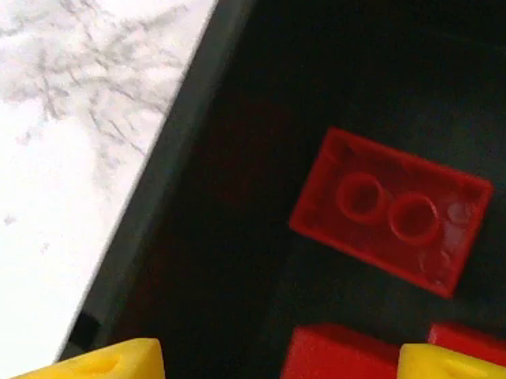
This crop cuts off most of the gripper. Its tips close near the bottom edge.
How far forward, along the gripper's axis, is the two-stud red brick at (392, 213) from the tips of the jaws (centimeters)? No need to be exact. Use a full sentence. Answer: Along the tool axis, the two-stud red brick at (392, 213) sits beyond the tool tip by 6 cm.
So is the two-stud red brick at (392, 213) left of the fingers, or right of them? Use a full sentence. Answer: Horizontally, the two-stud red brick at (392, 213) is offset from the gripper to the right.
